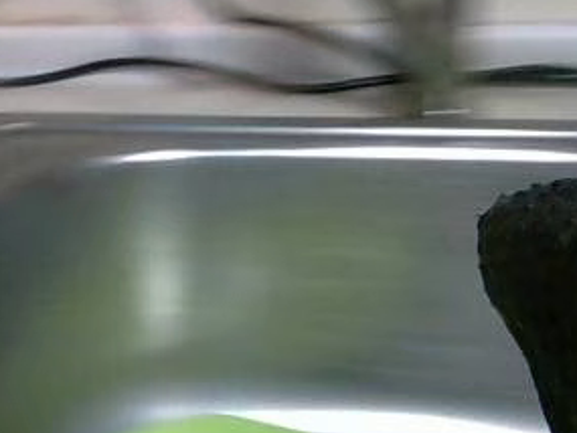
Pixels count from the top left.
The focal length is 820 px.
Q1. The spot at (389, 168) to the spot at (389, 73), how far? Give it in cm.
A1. 8.5 cm.

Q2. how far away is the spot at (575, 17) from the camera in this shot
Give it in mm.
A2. 499 mm.

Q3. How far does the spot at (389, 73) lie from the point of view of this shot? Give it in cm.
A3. 48.7 cm.

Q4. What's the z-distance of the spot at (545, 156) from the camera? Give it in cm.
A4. 42.4 cm.

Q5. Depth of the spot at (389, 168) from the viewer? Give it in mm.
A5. 426 mm.

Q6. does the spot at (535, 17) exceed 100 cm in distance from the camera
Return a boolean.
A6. False

